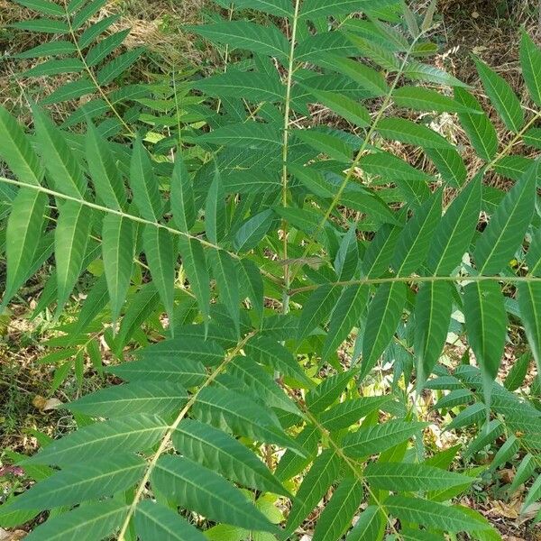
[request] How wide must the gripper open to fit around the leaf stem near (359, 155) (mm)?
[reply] 5 mm, roughly.
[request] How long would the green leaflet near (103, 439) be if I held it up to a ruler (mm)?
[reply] Approximately 111 mm.
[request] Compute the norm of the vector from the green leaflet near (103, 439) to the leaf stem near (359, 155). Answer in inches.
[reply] About 14.8 in.
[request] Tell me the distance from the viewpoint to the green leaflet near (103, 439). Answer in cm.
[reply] Around 75.3 cm.
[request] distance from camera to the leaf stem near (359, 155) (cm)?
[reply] 95.4 cm.
